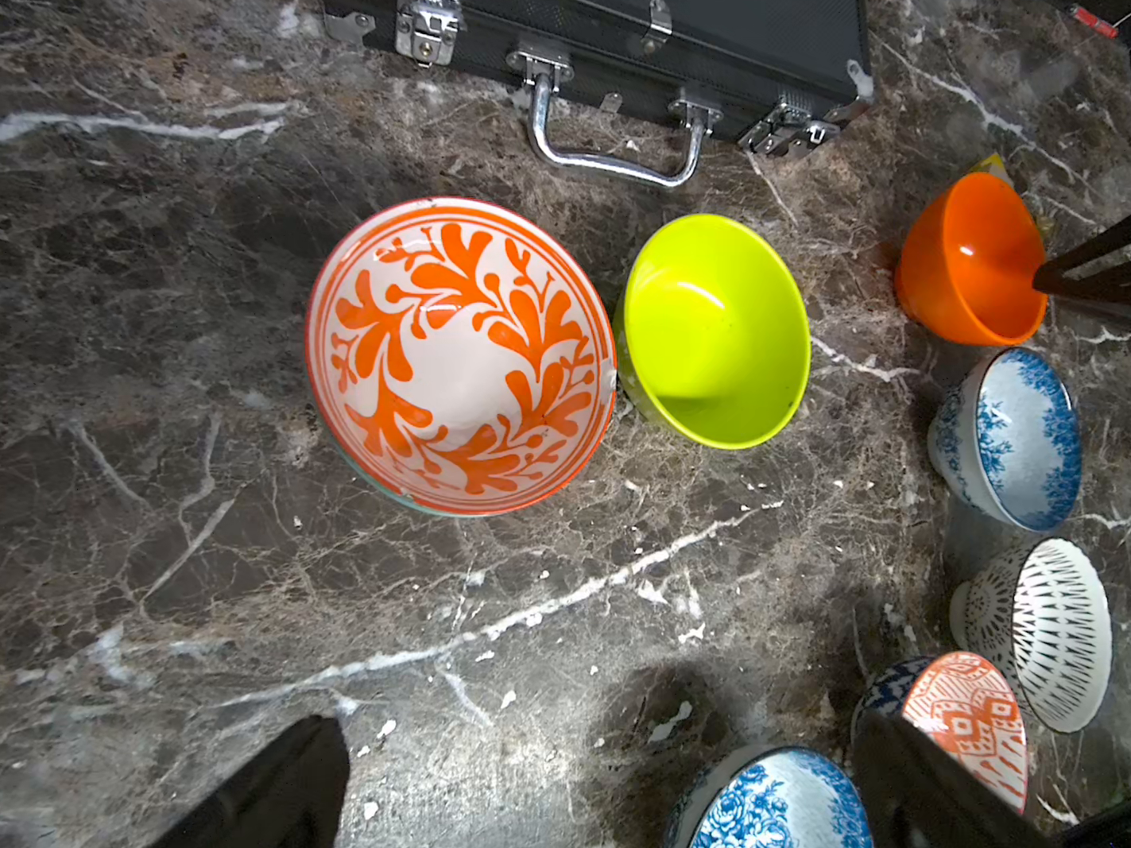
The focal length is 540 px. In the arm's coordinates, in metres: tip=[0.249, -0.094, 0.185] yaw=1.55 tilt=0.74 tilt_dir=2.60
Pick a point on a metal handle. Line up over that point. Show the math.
Metal handle: at (547, 69)
Spot straight below the gripper: (448, 609)
Error right in the image ~ 0.033 m
Error up in the image ~ 0.250 m
Image right, in the arm's axes = (cos(yaw), sin(yaw)) = (cos(1.55), sin(1.55)) = (0.021, 1.000)
Image up, in the arm's axes = (-sin(yaw), cos(yaw)) = (-1.000, 0.021)
Move = error right * image right + error up * image up = 0.033 * (0.021, 1.000) + 0.250 * (-1.000, 0.021) = (-0.249, 0.038) m
Target = tip + move = (0.249, -0.094) + (-0.249, 0.038) = (0.000, -0.056) m
Length of the move = sqrt((-0.249)**2 + 0.038**2) = 0.252 m
Already lined up (within 0.02 m)? 0.252 >= 0.02, so no
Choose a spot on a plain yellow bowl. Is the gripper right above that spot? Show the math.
Plain yellow bowl: at (711, 324)
Spot straight below the gripper: (448, 609)
Error right in the image ~ 0.137 m
Error up in the image ~ 0.143 m
Image right, in the arm's axes = (cos(yaw), sin(yaw)) = (cos(1.55), sin(1.55)) = (0.021, 1.000)
Image up, in the arm's axes = (-sin(yaw), cos(yaw)) = (-1.000, 0.021)
Move = error right * image right + error up * image up = 0.137 * (0.021, 1.000) + 0.143 * (-1.000, 0.021) = (-0.140, 0.140) m
Target = tip + move = (0.249, -0.094) + (-0.140, 0.140) = (0.109, 0.046) m
Length of the move = sqrt((-0.140)**2 + 0.140**2) = 0.198 m
Lined up (within 0.02 m)? 0.198 >= 0.02, so no
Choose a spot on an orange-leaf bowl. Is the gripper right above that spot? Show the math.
Orange-leaf bowl: at (457, 321)
Spot straight below the gripper: (448, 609)
Error right in the image ~ -0.006 m
Error up in the image ~ 0.121 m
Image right, in the arm's axes = (cos(yaw), sin(yaw)) = (cos(1.55), sin(1.55)) = (0.021, 1.000)
Image up, in the arm's axes = (-sin(yaw), cos(yaw)) = (-1.000, 0.021)
Move = error right * image right + error up * image up = -0.006 * (0.021, 1.000) + 0.121 * (-1.000, 0.021) = (-0.121, -0.003) m
Target = tip + move = (0.249, -0.094) + (-0.121, -0.003) = (0.128, -0.097) m
Length of the move = sqrt((-0.121)**2 + (-0.003)**2) = 0.121 m
Lined up (within 0.02 m)? 0.121 >= 0.02, so no
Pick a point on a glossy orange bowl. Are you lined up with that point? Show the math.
Glossy orange bowl: at (971, 258)
Spot straight below the gripper: (448, 609)
Error right in the image ~ 0.362 m
Error up in the image ~ 0.220 m
Image right, in the arm's axes = (cos(yaw), sin(yaw)) = (cos(1.55), sin(1.55)) = (0.021, 1.000)
Image up, in the arm's axes = (-sin(yaw), cos(yaw)) = (-1.000, 0.021)
Move = error right * image right + error up * image up = 0.362 * (0.021, 1.000) + 0.220 * (-1.000, 0.021) = (-0.212, 0.367) m
Target = tip + move = (0.249, -0.094) + (-0.212, 0.367) = (0.037, 0.273) m
Length of the move = sqrt((-0.212)**2 + 0.367**2) = 0.424 m
Lined up (within 0.02 m)? 0.424 >= 0.02, so no
